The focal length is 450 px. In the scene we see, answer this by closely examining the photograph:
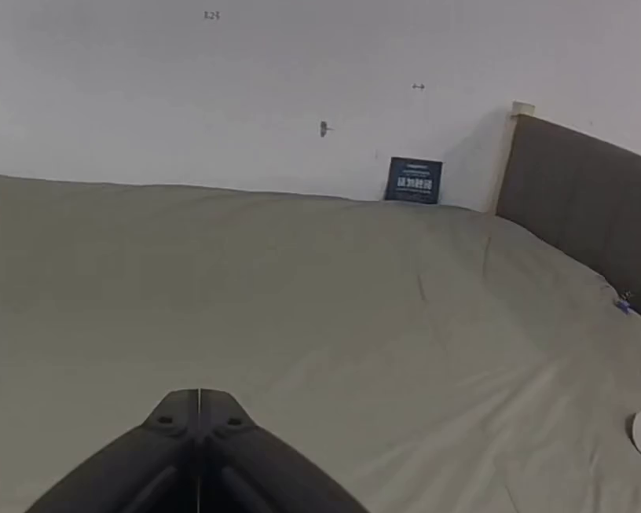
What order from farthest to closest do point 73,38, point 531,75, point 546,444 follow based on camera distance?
point 531,75 → point 73,38 → point 546,444

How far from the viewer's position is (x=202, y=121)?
1.14m

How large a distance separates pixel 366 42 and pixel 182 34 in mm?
506

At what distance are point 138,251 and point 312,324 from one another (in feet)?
1.12

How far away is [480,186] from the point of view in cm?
142.3

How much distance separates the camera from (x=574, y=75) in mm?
1336

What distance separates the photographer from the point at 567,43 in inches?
50.47

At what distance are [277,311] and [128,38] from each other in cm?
84.0

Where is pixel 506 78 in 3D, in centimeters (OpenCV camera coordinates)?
(61.3, -52.9, 128.6)

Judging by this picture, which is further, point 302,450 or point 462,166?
point 462,166

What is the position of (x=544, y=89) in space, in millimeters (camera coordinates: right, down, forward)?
(776, -515, 1332)

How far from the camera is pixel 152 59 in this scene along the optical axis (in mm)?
1032

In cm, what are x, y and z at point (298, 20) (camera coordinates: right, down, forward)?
(-3.5, -62.3, 108.0)

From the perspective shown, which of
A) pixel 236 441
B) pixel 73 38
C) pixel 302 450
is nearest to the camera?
pixel 236 441

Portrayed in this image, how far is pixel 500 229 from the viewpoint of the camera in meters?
1.17

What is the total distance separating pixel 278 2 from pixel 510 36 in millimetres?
739

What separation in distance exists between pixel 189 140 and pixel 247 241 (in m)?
0.44

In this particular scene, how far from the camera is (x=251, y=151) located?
3.951 ft

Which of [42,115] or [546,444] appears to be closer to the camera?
[546,444]

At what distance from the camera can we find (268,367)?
55.9 cm

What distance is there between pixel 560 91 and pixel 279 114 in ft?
3.21

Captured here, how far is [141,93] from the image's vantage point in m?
1.06

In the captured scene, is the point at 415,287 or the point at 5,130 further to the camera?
the point at 5,130
